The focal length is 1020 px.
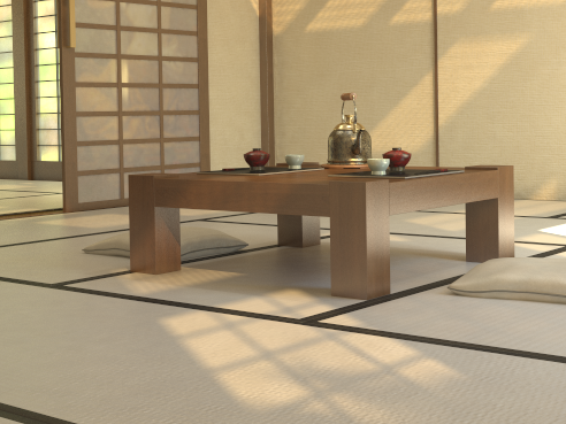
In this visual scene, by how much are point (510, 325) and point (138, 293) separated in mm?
1158

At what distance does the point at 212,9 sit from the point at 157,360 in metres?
5.18

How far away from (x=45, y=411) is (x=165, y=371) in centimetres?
36

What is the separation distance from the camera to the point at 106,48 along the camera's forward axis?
6.26 meters

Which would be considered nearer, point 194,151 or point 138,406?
point 138,406

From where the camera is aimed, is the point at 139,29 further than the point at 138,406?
Yes

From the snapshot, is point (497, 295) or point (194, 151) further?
point (194, 151)

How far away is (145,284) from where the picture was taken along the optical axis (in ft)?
11.1

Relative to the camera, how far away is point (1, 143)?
9.76 m

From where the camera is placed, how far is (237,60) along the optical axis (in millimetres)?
7432

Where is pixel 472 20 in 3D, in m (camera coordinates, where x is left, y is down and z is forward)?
(-1.23, -1.25, 6.66)

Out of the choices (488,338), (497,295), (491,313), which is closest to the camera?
(488,338)

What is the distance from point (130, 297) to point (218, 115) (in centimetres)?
425

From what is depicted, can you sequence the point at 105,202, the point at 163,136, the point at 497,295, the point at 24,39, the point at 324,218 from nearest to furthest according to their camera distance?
1. the point at 497,295
2. the point at 324,218
3. the point at 105,202
4. the point at 163,136
5. the point at 24,39

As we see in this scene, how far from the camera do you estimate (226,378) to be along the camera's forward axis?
216cm

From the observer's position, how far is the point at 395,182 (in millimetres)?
3156

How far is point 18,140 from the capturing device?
9490 millimetres

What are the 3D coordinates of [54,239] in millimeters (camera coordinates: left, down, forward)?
(1054, 128, 4666)

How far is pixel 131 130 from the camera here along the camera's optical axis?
6.47 m

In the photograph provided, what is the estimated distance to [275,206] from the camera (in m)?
3.23

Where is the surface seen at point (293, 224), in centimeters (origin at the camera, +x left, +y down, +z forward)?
(-4, 5, 428)

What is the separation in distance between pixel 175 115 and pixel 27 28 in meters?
3.25

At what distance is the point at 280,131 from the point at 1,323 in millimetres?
5095
